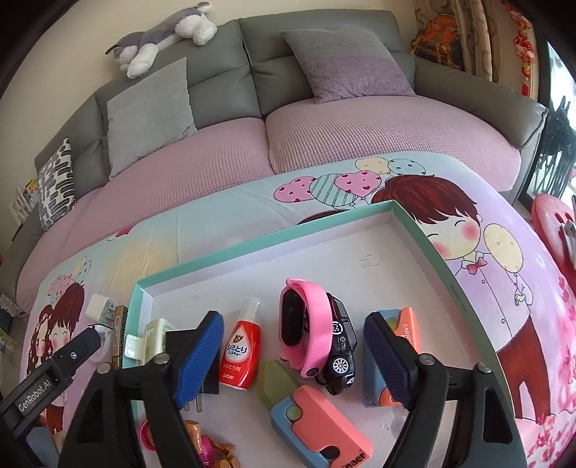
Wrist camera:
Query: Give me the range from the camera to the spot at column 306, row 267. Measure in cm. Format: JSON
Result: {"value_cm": 20.7}
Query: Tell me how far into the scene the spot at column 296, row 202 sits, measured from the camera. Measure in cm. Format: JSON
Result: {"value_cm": 27.3}
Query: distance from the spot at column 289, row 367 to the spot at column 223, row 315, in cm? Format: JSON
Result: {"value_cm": 7.9}
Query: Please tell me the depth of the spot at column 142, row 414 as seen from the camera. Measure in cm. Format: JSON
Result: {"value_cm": 12.9}
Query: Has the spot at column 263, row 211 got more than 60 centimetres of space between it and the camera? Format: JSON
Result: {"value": false}
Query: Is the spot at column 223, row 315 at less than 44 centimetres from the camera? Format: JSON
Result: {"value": true}
